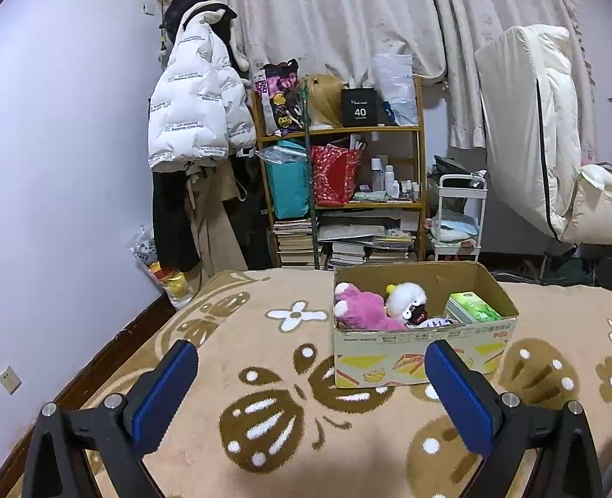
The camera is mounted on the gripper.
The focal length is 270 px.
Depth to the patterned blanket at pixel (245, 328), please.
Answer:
around 46.1 cm
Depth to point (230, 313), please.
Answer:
around 53.0 cm
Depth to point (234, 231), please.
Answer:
around 126.0 cm
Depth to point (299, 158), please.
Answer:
around 105.5 cm
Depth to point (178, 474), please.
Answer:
around 21.1 cm
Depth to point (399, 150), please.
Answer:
around 123.0 cm
